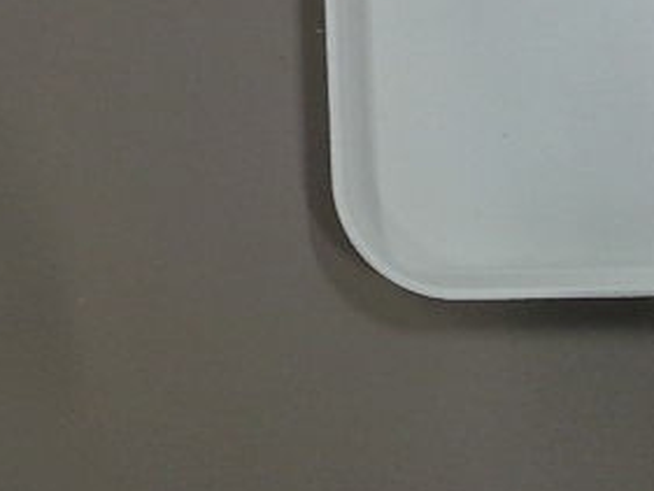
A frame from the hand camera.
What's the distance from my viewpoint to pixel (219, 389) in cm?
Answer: 30.9cm
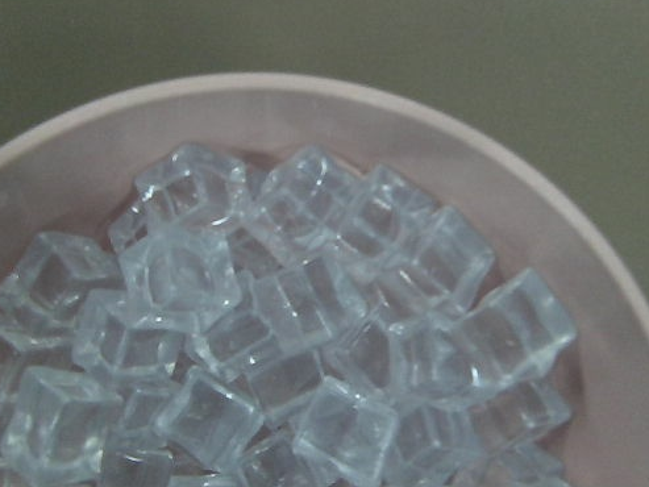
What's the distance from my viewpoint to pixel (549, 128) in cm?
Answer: 23.6cm
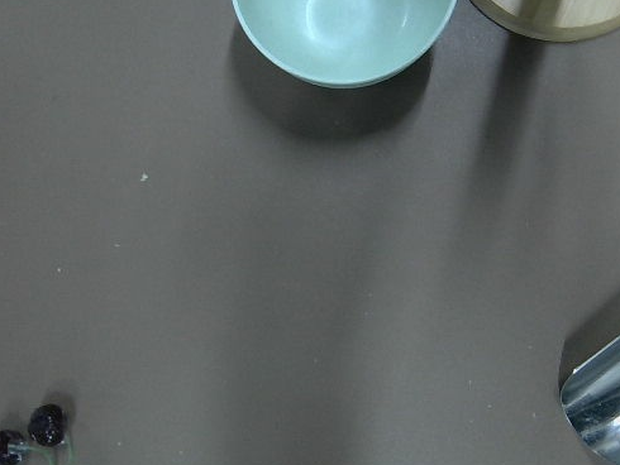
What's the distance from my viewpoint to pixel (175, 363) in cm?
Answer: 39.0cm
